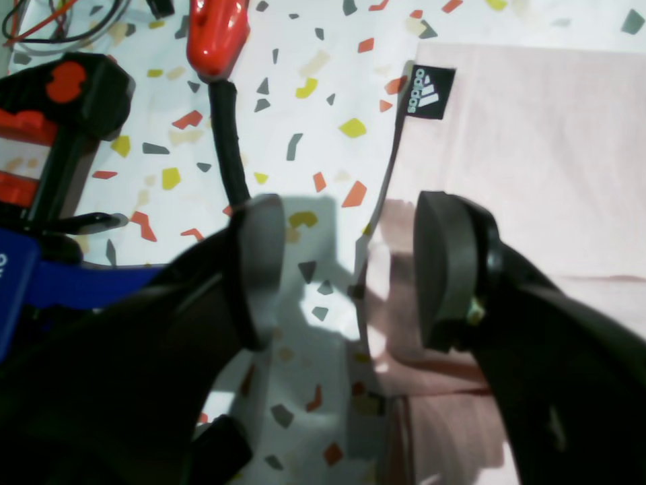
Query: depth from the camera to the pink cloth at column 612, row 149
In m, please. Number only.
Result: 0.150
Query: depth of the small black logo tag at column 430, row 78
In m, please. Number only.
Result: 0.162
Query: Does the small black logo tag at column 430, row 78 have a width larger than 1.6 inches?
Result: No.
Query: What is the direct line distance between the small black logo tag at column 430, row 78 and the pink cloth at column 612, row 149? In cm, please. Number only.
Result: 8.2
